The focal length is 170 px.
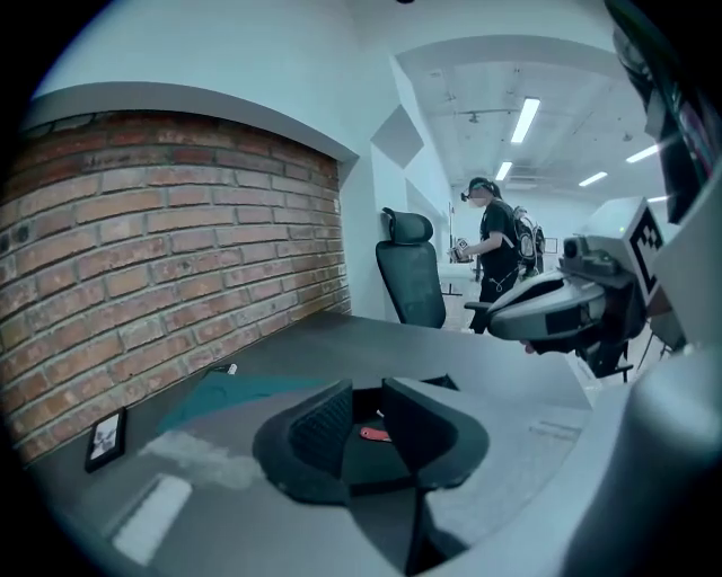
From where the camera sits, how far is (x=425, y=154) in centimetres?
159.3

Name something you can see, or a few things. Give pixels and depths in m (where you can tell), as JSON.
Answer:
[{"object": "knife", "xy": [373, 434], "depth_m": 0.195}, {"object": "person", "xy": [496, 243]}]

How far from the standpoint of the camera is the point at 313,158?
1.859 ft

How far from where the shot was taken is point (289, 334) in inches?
19.73

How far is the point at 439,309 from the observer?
870 mm

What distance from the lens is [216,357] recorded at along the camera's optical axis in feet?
1.156

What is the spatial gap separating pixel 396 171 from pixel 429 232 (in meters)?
0.377

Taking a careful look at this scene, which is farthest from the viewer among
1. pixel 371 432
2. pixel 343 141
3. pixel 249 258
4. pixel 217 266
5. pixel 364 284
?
pixel 364 284

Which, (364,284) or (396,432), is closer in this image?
(396,432)

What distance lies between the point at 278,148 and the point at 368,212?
420 millimetres

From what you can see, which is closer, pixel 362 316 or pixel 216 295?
pixel 216 295

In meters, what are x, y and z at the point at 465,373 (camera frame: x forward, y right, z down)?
(0.291, 0.200, 0.161)

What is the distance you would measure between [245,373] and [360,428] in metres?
0.290

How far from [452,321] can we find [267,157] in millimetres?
2271

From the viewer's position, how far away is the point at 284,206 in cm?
50.8

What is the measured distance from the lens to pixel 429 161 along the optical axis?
170.9cm

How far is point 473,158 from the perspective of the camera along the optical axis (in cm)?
262.6

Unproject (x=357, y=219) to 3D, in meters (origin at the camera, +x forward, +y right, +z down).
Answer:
(0.711, -0.033, -0.324)
